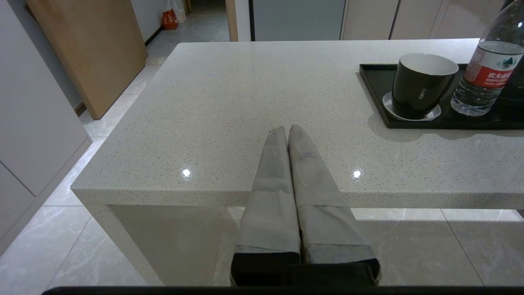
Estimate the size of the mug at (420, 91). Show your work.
Real span ≈ 11.8 cm
Edge pixels: (413, 119), (431, 54)
Span in pixels = √((431 - 413)² + (119 - 54)²) = 67 px
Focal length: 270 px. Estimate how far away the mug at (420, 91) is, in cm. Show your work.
Distance = focal length × real span / span in pixels = 270 × 11.8 / 67 = 47.6 cm
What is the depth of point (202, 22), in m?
3.763
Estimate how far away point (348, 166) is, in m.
0.418
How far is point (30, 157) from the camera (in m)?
1.306
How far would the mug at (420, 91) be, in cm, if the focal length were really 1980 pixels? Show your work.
Distance = focal length × real span / span in pixels = 1980 × 11.8 / 67 = 348.7 cm
